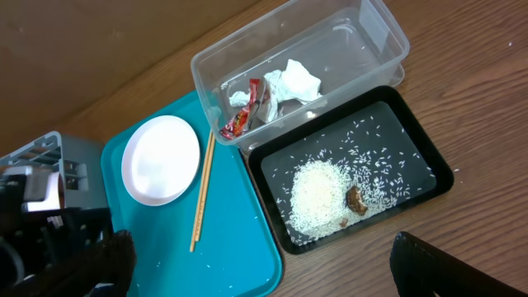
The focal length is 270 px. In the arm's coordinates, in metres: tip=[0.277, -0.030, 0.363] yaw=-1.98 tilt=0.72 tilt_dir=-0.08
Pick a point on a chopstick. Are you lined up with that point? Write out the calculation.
Chopstick: at (200, 206)
Where the gripper would land if it went straight down: (323, 222)
Error right in the picture ~ -0.226 m
Error up in the picture ~ 0.025 m
Picture right, in the arm's axes = (cos(yaw), sin(yaw)) = (cos(-1.98), sin(-1.98)) = (-0.398, -0.917)
Picture up, in the arm's axes = (-sin(yaw), cos(yaw)) = (0.917, -0.398)
Move = error right * picture right + error up * picture up = -0.226 * (-0.398, -0.917) + 0.025 * (0.917, -0.398) = (0.113, 0.197) m
Goal = tip + move = (0.277, -0.030) + (0.113, 0.197) = (0.390, 0.167) m
Distance to move = sqrt(0.113**2 + 0.197**2) = 0.227 m
Lined up (within 0.02 m)? 0.227 >= 0.02, so no
